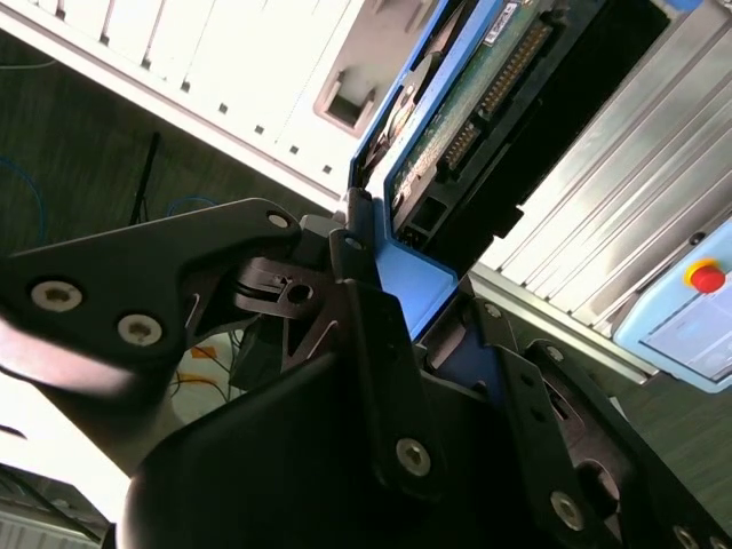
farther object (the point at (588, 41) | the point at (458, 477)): the point at (588, 41)
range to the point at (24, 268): 0.069 meters
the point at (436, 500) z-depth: 0.063 meters
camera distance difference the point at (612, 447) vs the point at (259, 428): 0.038 meters
